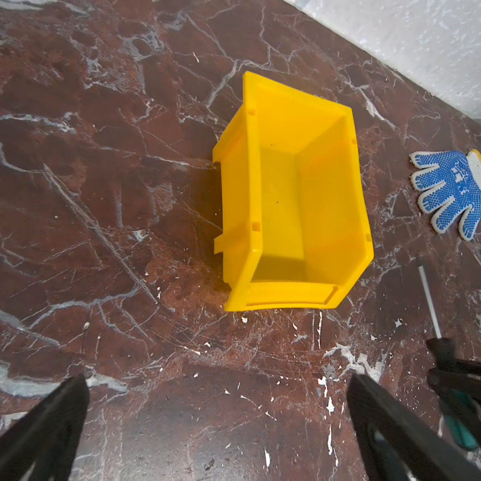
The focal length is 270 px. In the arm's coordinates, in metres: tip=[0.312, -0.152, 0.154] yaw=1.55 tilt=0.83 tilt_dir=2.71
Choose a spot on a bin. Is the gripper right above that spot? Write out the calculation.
Bin: pixel (294, 244)
Where the gripper would land: (146, 351)
Gap right in the image ≈ 0.155 m
Gap up in the image ≈ 0.098 m
Image right, in the arm's axes = (cos(yaw), sin(yaw)) = (cos(1.55), sin(1.55)) = (0.021, 1.000)
Image up, in the arm's axes = (-sin(yaw), cos(yaw)) = (-1.000, 0.021)
Move = gap right × image right + gap up × image up = 0.155 × (0.021, 1.000) + 0.098 × (-1.000, 0.021) = (-0.095, 0.157) m
Goal = tip + move = (0.312, -0.152) + (-0.095, 0.157) = (0.217, 0.005) m
Length of the move = √((-0.095)² + 0.157²) = 0.184 m
Lined up (within 0.02 m)? 0.184 ≥ 0.02, so no
